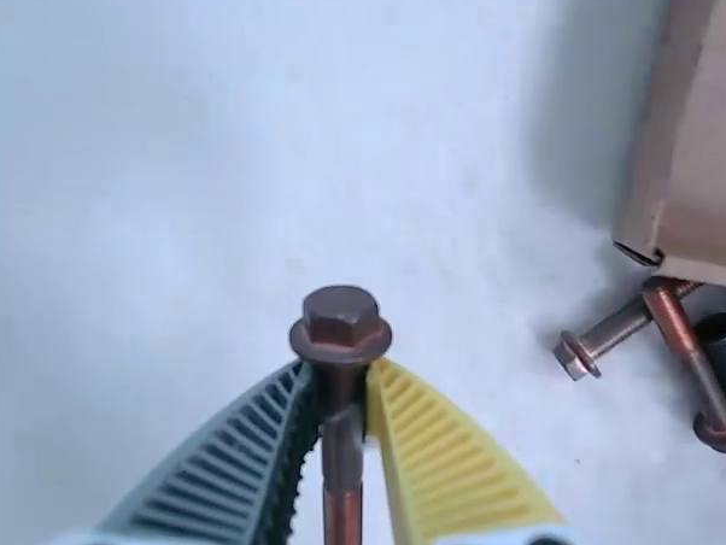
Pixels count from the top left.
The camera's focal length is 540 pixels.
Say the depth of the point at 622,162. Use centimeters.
Approximately 18.9 centimeters.
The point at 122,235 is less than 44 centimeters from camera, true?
Yes.
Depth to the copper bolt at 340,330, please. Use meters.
About 0.106 meters from the camera.
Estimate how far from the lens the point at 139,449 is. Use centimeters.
21.1 centimeters.
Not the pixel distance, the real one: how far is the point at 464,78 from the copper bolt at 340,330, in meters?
Straight line: 0.114 meters.
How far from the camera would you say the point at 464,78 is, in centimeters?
18.2 centimeters or so.
